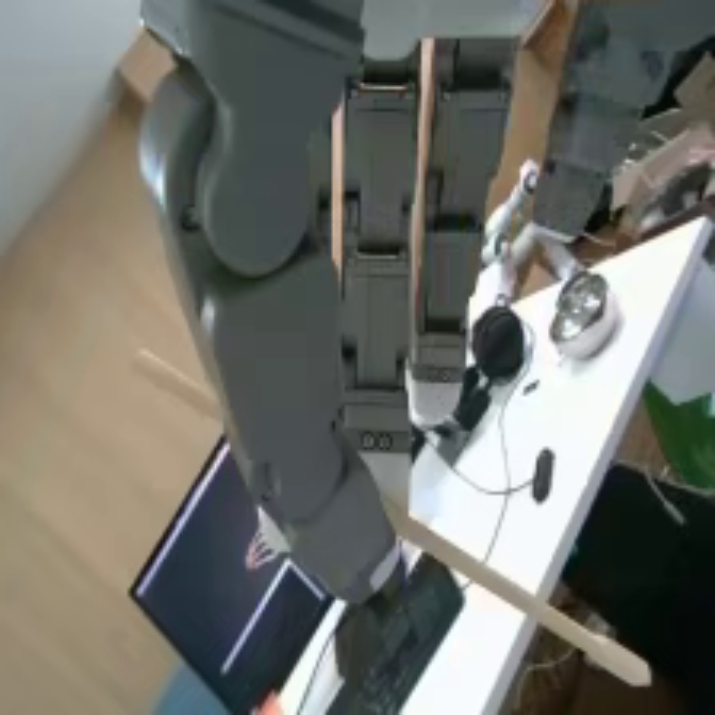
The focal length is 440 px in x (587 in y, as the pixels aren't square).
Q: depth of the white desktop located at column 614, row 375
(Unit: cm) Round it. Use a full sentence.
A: The z-distance from the camera to the white desktop located at column 614, row 375 is 61 centimetres.
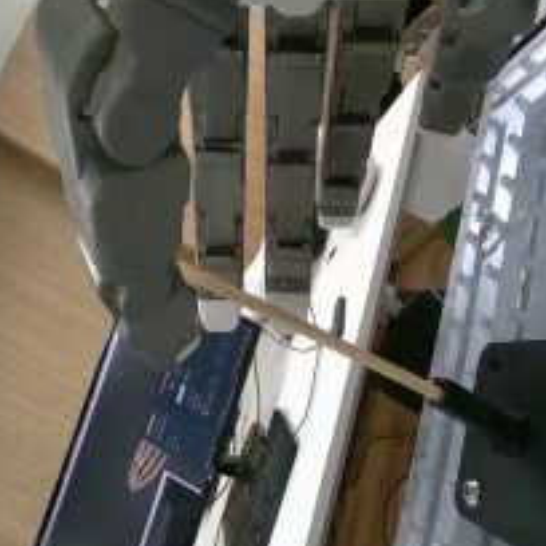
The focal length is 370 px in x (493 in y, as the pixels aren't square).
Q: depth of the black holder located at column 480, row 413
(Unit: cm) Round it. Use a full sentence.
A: The z-distance from the camera to the black holder located at column 480, row 413 is 16 centimetres.
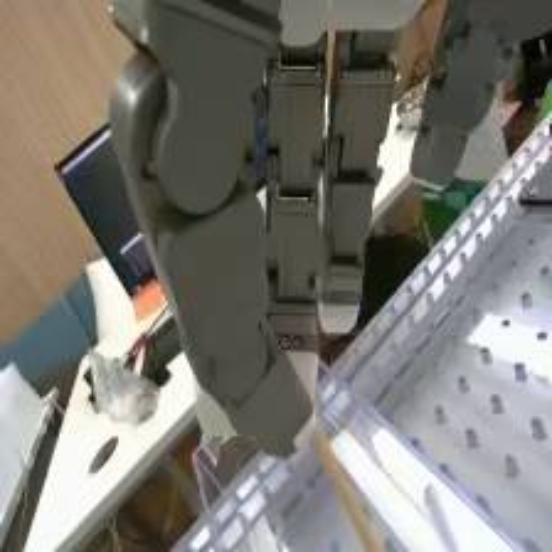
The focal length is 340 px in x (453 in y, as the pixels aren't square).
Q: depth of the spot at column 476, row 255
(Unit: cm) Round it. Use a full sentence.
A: The z-distance from the camera to the spot at column 476, row 255 is 33 centimetres.
